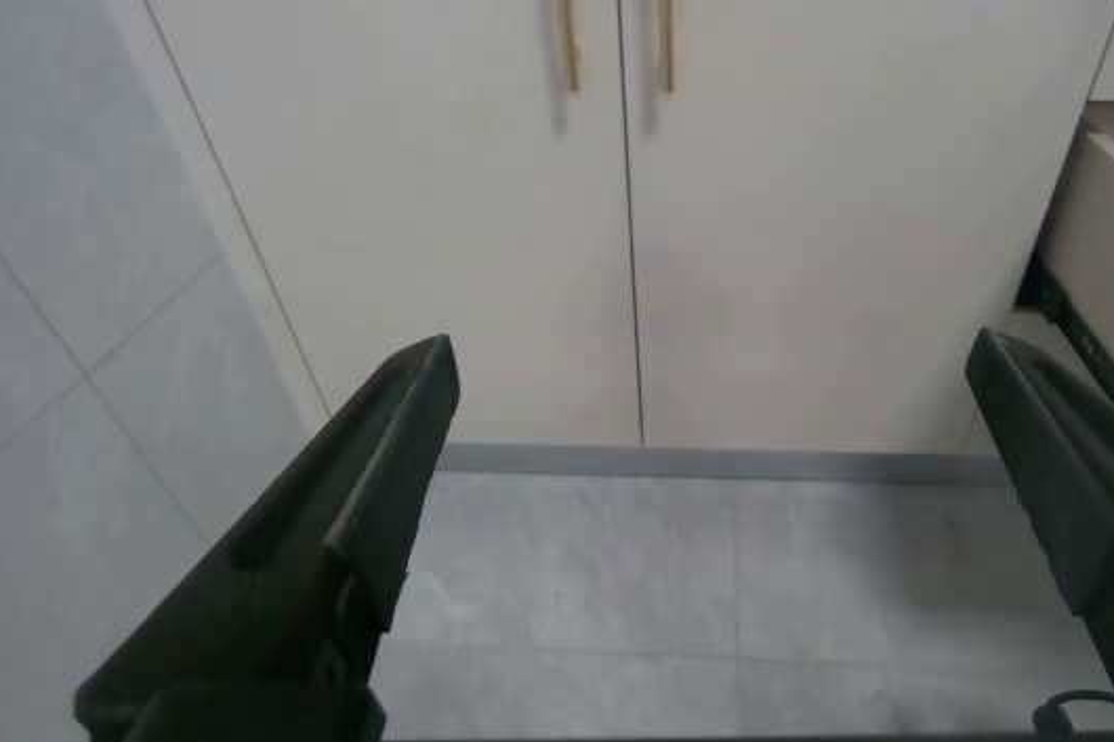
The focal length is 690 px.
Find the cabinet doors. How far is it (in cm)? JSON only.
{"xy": [839, 211], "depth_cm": 65.3}
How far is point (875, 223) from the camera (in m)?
0.662
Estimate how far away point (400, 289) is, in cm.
71.7
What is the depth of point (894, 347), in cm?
75.3
